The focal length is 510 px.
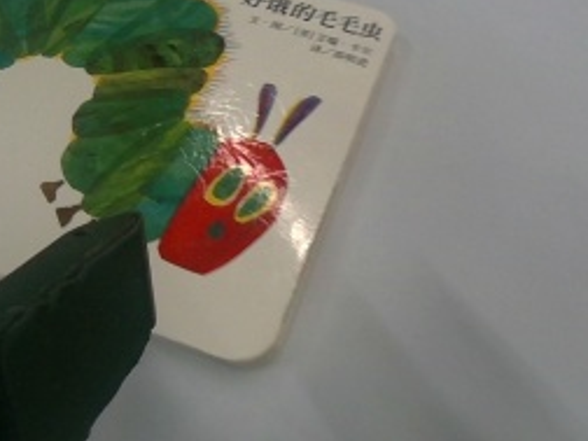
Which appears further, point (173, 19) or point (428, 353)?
point (173, 19)

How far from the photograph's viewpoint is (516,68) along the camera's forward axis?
6.78 inches

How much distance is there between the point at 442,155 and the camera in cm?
15.9

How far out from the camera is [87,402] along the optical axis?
0.073 metres

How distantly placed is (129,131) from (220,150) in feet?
0.094

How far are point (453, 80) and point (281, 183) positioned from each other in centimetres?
7.6

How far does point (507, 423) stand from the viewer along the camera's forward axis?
12.3 centimetres

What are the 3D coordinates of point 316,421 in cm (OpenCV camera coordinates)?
(0.6, 5.0, 12.9)

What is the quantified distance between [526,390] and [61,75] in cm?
16.7

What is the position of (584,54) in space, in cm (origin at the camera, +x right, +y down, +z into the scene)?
(10.7, -6.1, 17.3)

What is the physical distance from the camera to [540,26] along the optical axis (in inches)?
7.10

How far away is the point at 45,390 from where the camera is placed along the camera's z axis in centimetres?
6.6

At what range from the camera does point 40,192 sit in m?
0.151

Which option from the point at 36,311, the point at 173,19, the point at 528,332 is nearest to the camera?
the point at 36,311

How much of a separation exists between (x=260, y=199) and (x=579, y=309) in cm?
9.5

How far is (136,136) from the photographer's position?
157mm

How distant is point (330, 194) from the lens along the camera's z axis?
5.73 inches

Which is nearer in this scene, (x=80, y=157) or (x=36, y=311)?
(x=36, y=311)

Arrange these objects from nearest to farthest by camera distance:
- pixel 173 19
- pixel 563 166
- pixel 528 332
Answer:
pixel 528 332
pixel 563 166
pixel 173 19

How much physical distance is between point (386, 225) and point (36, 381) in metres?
0.105

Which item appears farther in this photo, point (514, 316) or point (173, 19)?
point (173, 19)

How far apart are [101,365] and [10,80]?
12.9 centimetres

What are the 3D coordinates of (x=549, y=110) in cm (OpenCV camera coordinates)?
(8.8, -3.8, 16.3)
